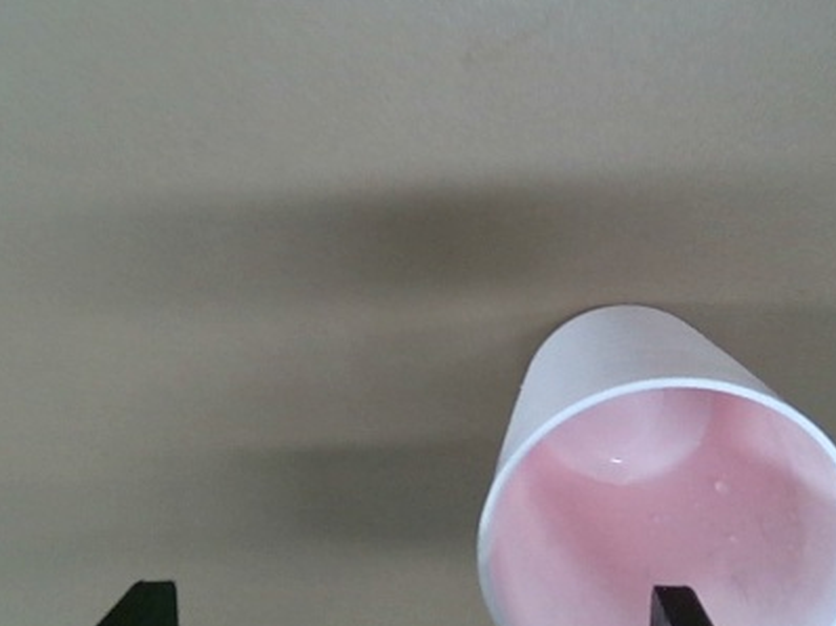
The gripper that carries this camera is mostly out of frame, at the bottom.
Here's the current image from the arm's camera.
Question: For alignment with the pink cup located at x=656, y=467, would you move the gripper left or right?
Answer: right

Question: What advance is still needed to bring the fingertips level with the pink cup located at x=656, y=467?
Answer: 7.3 cm

